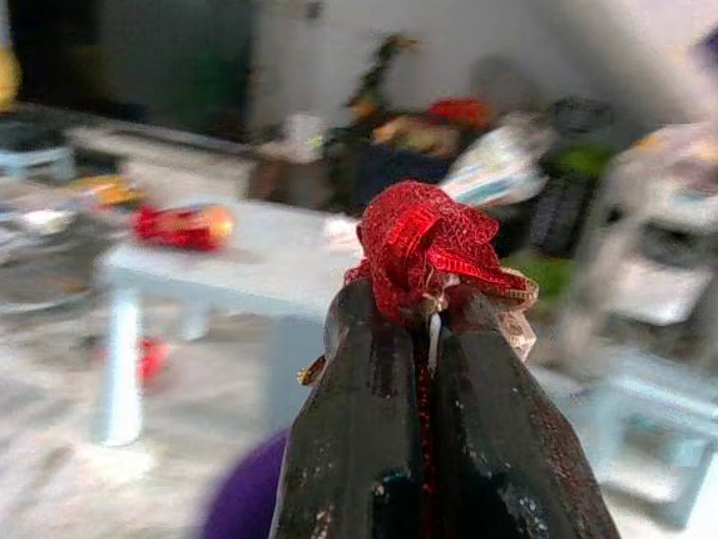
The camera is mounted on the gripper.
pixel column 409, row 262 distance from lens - 0.081 m
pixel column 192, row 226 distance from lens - 1.013 m
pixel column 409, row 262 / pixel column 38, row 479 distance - 1.233 m
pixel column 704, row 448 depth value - 1.161 m
